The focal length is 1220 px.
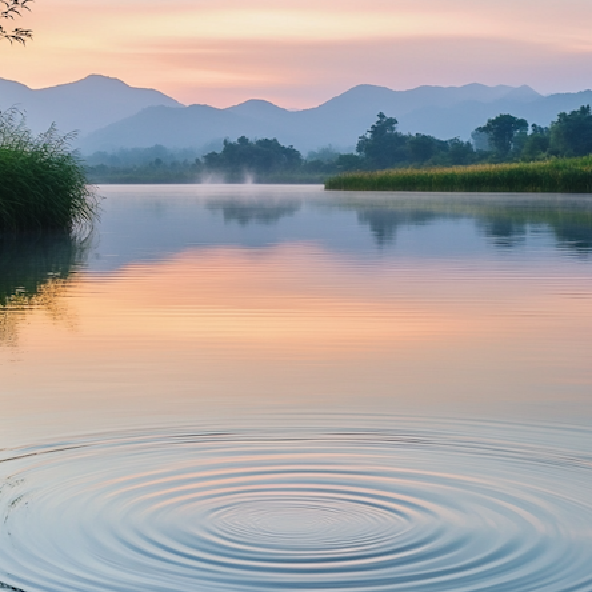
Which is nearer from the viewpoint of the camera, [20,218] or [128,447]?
[128,447]

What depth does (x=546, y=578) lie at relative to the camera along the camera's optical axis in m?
3.71

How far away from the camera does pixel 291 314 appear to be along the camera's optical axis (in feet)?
34.8

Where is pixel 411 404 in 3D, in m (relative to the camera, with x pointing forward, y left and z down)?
(6.35, -0.60, 0.57)

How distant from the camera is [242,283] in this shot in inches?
530

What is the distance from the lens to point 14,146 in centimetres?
2268

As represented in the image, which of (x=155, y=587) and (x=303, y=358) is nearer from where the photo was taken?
(x=155, y=587)

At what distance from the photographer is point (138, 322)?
10.1m

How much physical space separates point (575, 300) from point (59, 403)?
6.54 meters

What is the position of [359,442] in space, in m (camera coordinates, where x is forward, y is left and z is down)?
(5.46, -0.28, 0.66)

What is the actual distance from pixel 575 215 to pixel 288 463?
2769cm

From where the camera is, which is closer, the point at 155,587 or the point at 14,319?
the point at 155,587

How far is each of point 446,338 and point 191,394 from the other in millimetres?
2910

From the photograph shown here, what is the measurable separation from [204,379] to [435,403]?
4.87 feet

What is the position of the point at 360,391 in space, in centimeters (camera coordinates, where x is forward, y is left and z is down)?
(675, -36, 53)

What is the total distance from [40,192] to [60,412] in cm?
1719

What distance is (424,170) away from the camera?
218ft

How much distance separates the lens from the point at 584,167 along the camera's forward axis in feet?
168

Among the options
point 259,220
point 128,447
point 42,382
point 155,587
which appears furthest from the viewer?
point 259,220

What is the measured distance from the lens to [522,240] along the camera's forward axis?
21.0 meters

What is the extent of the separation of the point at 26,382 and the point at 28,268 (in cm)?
850

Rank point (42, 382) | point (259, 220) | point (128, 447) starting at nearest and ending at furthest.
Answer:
point (128, 447) < point (42, 382) < point (259, 220)

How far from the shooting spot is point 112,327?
973cm
